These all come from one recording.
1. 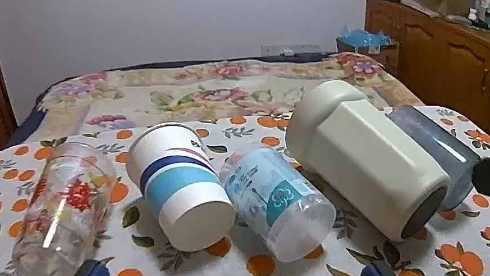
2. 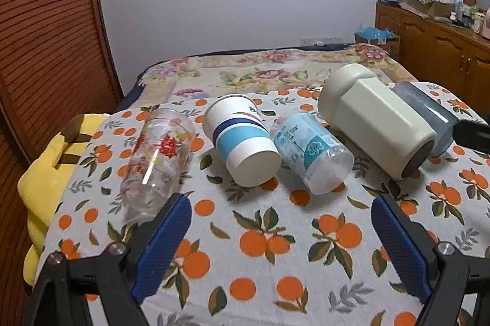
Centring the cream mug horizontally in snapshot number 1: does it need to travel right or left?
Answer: left
